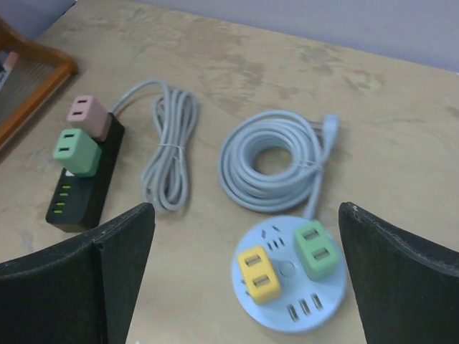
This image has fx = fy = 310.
Operator: As seen in the frame, should the black power strip at 73,214 be carried up or down to reach the green USB plug at 77,152?
Robot: up
Operator: Would the gripper have to move left to line up with the green USB plug at 77,152?
Robot: yes
Operator: Moving left or right — which one takes the gripper away from the black power strip at 73,214?
Robot: right
